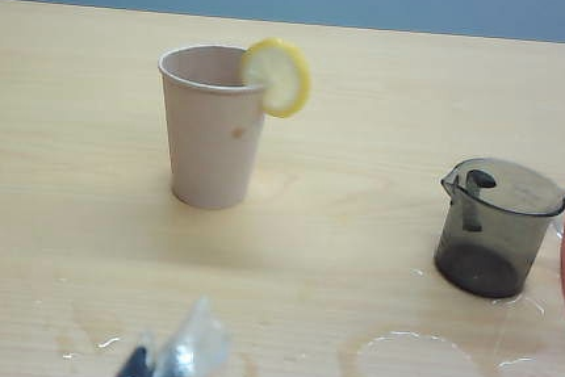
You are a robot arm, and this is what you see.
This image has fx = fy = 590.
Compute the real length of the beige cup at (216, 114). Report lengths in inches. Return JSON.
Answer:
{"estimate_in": 4.4}
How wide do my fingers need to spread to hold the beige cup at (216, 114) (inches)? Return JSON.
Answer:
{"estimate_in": 2.4}
